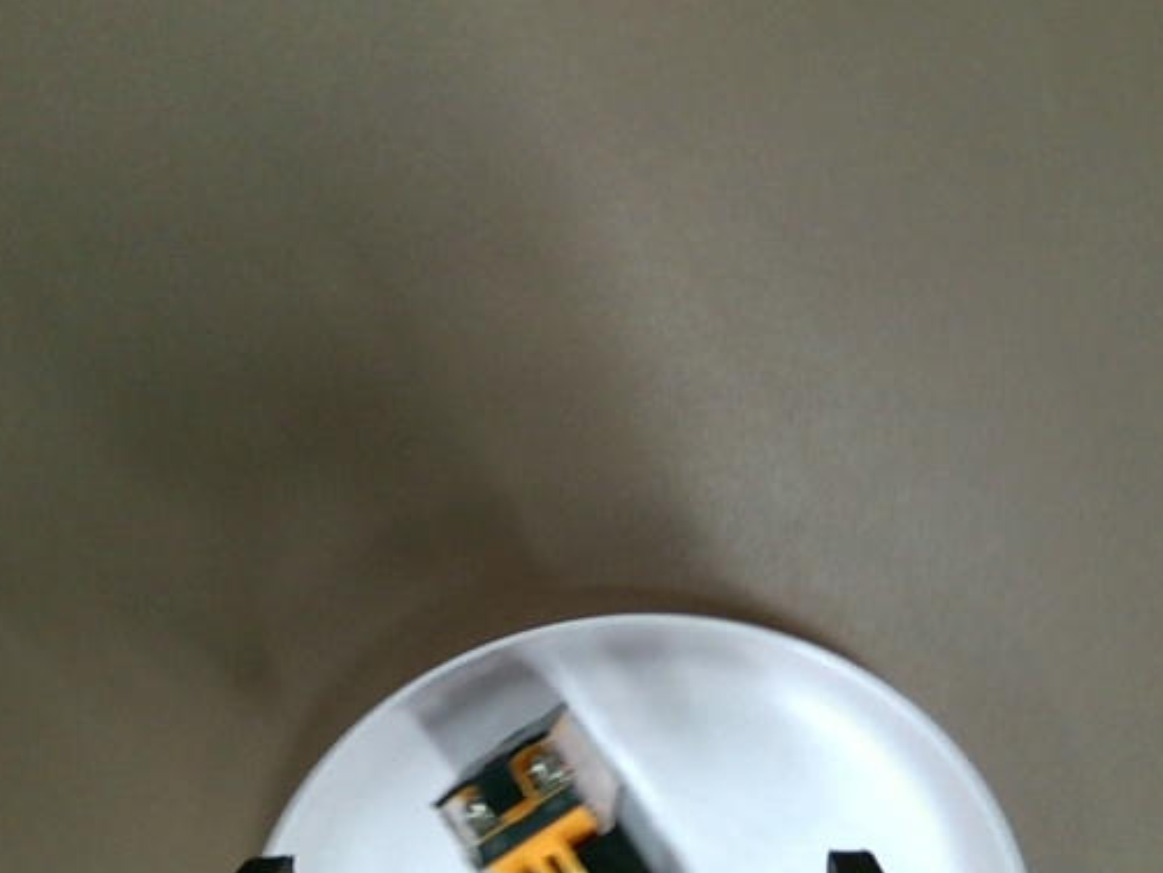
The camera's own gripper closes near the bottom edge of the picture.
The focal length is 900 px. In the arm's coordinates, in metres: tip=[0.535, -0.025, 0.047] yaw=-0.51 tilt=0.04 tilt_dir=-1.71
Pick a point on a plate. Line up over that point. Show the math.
Plate: pixel (767, 753)
Where the gripper would land: (565, 821)
Gap right in the image ≈ 0.047 m
Gap up in the image ≈ 0.001 m
Image right, in the arm's axes = (cos(yaw), sin(yaw)) = (cos(-0.51), sin(-0.51)) = (0.873, -0.488)
Image up, in the arm's axes = (-sin(yaw), cos(yaw)) = (0.488, 0.873)
Move = gap right × image right + gap up × image up = 0.047 × (0.873, -0.488) + 0.001 × (0.488, 0.873) = (0.042, -0.022) m
Goal = tip + move = (0.535, -0.025) + (0.042, -0.022) = (0.577, -0.047) m
Distance to move = √(0.042² + (-0.022)²) = 0.047 m
Lined up before the move (within 0.02 m)? 0.047 ≥ 0.02, so no
